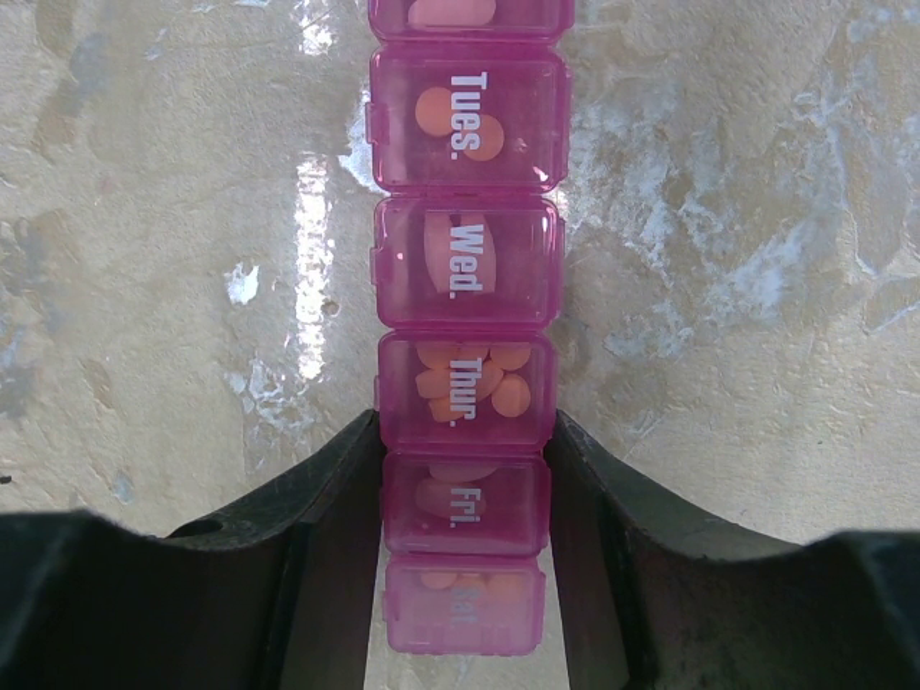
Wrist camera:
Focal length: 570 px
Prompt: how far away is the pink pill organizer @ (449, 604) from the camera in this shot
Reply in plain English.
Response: About 139mm from the camera.

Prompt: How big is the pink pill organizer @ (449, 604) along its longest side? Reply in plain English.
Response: I'd guess 40mm.

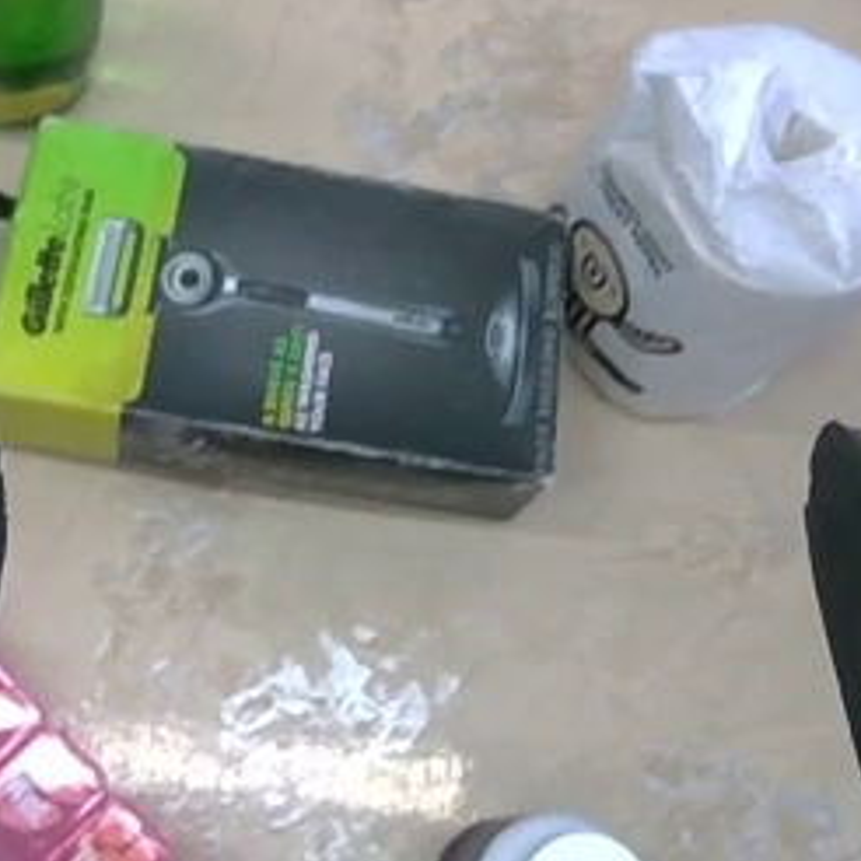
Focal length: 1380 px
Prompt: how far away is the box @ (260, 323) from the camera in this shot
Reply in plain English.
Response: About 441mm from the camera.

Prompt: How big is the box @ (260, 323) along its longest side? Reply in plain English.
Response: I'd guess 181mm.

